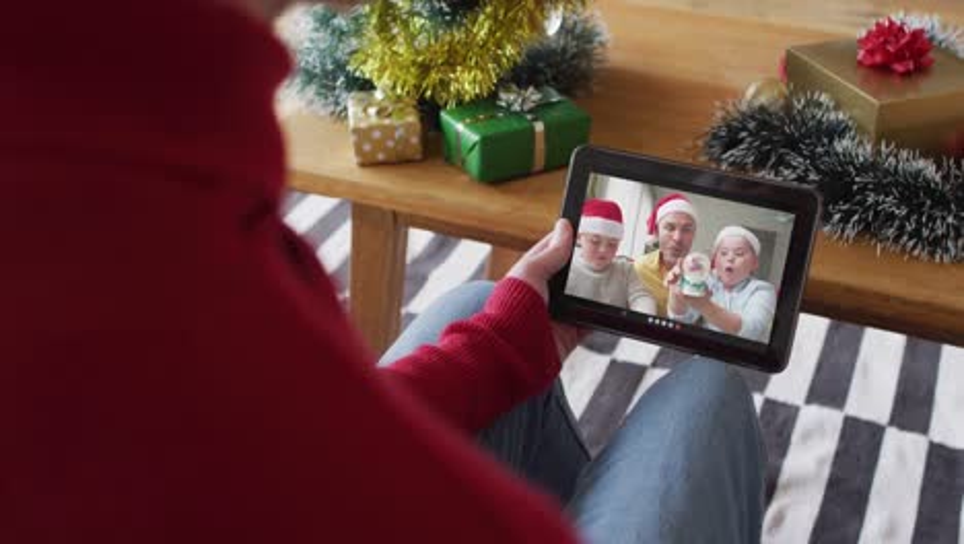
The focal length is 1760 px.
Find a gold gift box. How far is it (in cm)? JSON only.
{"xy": [384, 128], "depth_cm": 199.3}
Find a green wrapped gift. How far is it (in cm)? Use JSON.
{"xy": [513, 132], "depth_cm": 196.3}
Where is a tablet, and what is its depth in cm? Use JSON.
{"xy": [686, 256], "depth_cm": 181.2}
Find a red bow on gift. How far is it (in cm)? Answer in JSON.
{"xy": [894, 48], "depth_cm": 199.3}
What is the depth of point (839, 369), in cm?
273.6
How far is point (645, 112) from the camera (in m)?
2.138
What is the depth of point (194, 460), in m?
1.118
